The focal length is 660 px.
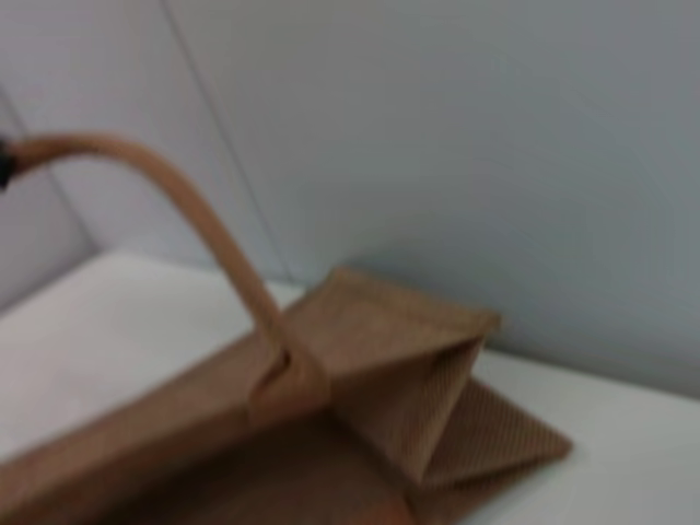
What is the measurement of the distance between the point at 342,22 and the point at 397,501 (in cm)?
26.7

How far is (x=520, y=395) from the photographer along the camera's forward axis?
388 mm

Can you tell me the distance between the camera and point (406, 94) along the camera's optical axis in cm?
38.8

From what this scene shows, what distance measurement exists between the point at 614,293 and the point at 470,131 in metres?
0.121

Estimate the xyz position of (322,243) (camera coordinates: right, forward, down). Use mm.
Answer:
(-29, 536, -17)

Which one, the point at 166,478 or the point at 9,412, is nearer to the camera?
the point at 166,478

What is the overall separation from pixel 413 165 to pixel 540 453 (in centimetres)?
18.8

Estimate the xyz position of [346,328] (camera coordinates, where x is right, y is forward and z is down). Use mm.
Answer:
(-7, 443, 43)

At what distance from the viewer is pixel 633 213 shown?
33.5 centimetres

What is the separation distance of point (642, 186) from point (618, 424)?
123 millimetres

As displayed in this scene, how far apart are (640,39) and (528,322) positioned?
198 millimetres

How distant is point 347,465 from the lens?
1.227 ft

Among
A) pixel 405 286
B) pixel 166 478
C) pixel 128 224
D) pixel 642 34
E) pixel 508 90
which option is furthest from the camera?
pixel 128 224

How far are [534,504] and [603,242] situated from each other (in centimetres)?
14.1

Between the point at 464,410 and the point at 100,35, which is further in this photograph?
the point at 100,35

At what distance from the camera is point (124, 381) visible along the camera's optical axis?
21.50 inches

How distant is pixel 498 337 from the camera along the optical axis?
459 millimetres

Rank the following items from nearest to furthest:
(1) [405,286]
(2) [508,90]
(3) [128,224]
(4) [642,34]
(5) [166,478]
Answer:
(4) [642,34] < (2) [508,90] < (5) [166,478] < (1) [405,286] < (3) [128,224]

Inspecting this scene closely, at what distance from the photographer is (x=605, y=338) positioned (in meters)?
0.394

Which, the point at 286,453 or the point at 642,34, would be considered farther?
the point at 286,453

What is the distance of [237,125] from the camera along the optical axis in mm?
517

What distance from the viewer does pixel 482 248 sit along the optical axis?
422 millimetres

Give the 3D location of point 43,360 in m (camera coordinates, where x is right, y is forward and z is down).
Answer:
(-0.296, 0.631, 0.091)
